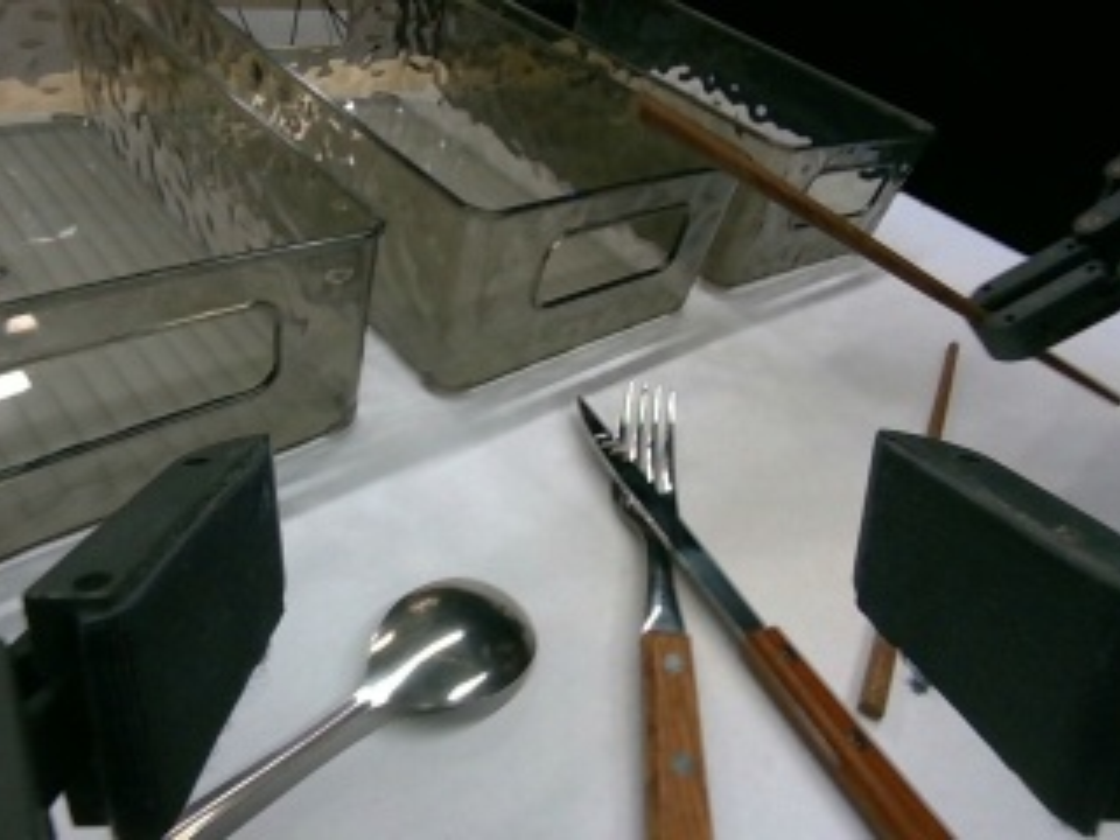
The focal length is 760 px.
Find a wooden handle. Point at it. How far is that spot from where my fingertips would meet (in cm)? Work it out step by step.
Where the fingertips would meet: at (575, 471), depth ~ 11.4 cm
Wooden handle: at (663, 673), depth ~ 19.9 cm
Ahead = object depth - fingertip depth = 19.9 - 11.4 = 8.5 cm
Right of the fingertips ~ 3.1 cm
Down from the fingertips ~ 5.9 cm
Distance = sqrt(ahead**2 + right**2 + down**2) = sqrt(8.5**2 + 3.1**2 + 5.9**2) = 10.8 cm
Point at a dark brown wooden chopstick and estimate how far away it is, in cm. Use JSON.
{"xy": [880, 694], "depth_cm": 21.7}
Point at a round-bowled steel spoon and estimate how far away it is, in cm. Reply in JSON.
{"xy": [453, 652], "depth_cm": 20.2}
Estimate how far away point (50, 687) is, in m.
0.063
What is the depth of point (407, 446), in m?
0.260
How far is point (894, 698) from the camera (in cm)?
22.4
